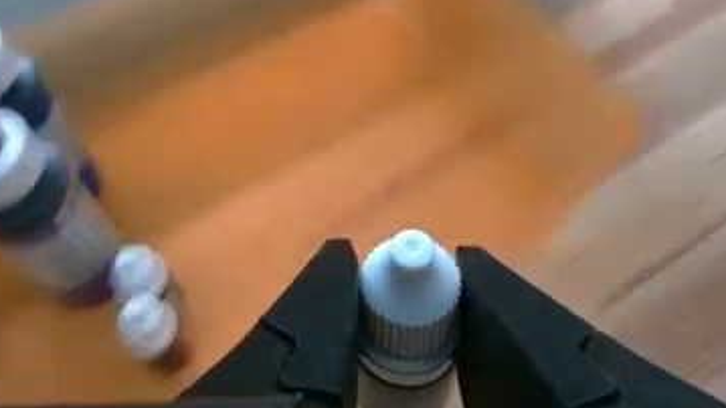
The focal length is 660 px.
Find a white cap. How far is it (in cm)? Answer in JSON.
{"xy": [148, 320], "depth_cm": 23.0}
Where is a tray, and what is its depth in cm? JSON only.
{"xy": [320, 91], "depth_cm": 33.5}
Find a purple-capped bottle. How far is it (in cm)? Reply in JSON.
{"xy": [27, 200], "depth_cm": 21.6}
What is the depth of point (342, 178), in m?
0.31
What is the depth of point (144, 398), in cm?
25.3
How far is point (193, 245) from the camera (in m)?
0.29
